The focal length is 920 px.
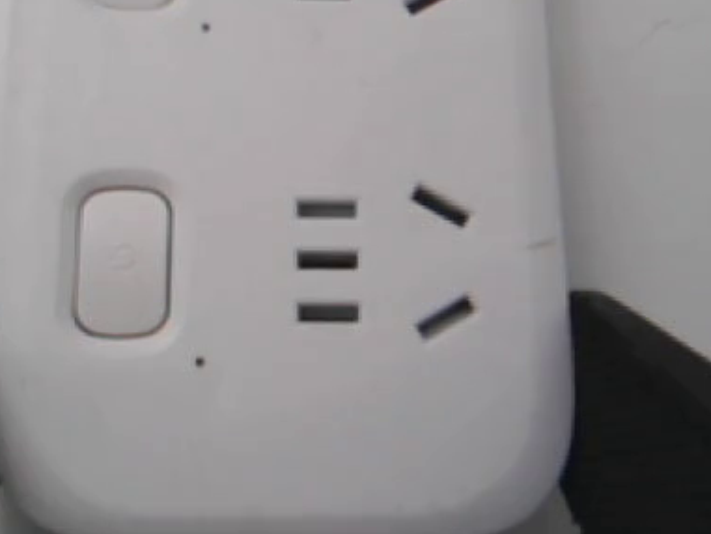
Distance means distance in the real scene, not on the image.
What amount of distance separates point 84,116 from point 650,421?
7.0cm

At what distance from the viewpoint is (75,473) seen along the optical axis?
0.330 feet

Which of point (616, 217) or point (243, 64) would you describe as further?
point (616, 217)

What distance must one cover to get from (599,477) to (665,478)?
1.6 cm

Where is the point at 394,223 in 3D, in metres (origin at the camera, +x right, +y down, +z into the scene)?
(0.005, -0.005, 0.109)

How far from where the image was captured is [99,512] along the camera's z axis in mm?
100

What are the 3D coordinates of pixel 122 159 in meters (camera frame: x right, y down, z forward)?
(-0.027, -0.012, 0.105)

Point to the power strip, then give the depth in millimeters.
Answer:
(273, 124), 108 millimeters

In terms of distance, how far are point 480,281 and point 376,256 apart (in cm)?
1.3

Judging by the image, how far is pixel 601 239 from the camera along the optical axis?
148 millimetres

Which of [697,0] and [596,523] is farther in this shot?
[697,0]

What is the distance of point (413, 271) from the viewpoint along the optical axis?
0.109 metres

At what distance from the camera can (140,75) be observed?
4.20 inches

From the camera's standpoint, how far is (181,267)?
104 mm

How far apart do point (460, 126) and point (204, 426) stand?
0.152 ft

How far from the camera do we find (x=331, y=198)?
108 millimetres

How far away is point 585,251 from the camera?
14.8cm
